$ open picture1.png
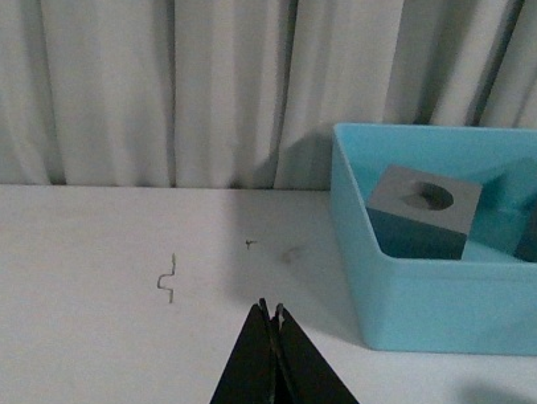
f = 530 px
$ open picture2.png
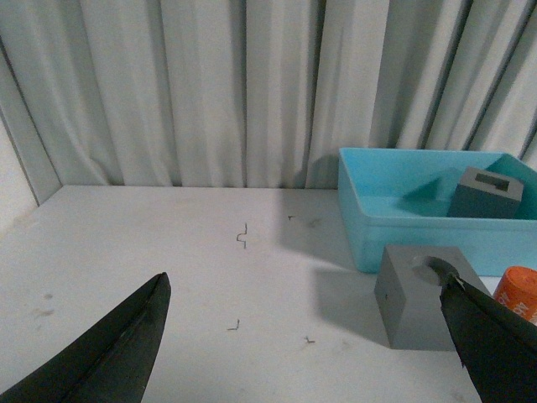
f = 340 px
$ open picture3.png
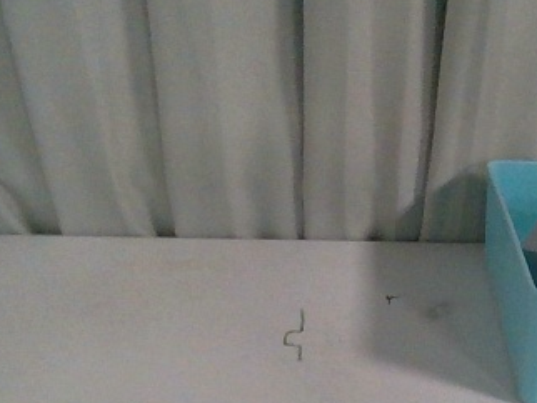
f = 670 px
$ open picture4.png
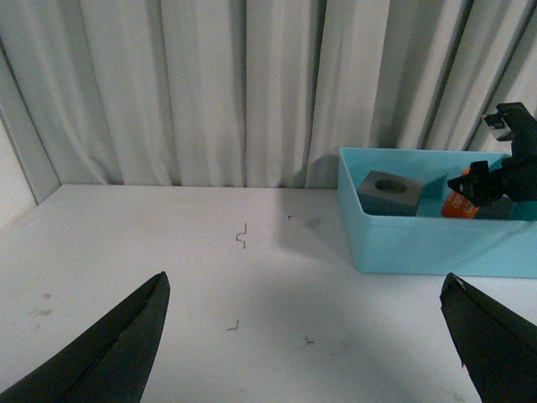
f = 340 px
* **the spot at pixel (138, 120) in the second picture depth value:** 602 mm
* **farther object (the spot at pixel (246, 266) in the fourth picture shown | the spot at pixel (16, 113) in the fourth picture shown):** The spot at pixel (16, 113) in the fourth picture shown
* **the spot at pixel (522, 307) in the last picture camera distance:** 431 mm
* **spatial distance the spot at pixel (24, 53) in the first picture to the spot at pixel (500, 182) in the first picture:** 539 mm
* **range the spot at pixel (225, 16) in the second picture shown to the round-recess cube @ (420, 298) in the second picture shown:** 474 mm
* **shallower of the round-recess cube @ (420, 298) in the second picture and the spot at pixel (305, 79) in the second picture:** The round-recess cube @ (420, 298) in the second picture
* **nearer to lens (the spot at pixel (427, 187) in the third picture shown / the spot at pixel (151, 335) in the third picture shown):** The spot at pixel (151, 335) in the third picture shown
